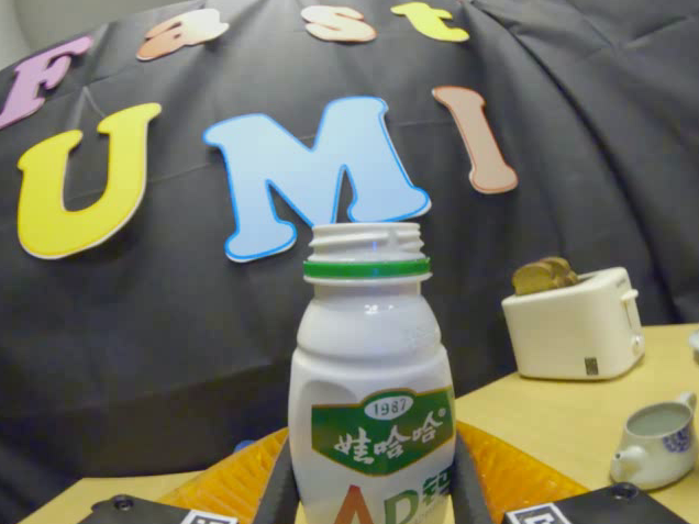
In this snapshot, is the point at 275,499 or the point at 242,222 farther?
the point at 242,222

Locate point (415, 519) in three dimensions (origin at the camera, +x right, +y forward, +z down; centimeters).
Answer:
(2.2, 9.0, 10.2)

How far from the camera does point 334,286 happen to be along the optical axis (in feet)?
0.316

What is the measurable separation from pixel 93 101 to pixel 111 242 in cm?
41.9

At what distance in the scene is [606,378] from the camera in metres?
0.402

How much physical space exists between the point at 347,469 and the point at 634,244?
2.596 feet

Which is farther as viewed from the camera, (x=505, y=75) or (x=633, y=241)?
(x=505, y=75)

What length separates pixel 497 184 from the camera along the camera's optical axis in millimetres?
699

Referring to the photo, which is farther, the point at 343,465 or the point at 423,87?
the point at 423,87

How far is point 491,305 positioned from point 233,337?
0.471 meters

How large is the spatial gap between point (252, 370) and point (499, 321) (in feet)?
1.515

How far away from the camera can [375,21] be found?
2.544 feet

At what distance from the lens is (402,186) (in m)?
0.637

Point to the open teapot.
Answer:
(659,441)

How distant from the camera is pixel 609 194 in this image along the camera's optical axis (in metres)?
0.630

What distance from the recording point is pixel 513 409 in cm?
43.8

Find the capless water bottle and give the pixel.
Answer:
[372, 421]

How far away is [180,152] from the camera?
57.1cm

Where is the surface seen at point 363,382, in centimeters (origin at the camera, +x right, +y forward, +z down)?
(0.3, 8.7, 3.6)
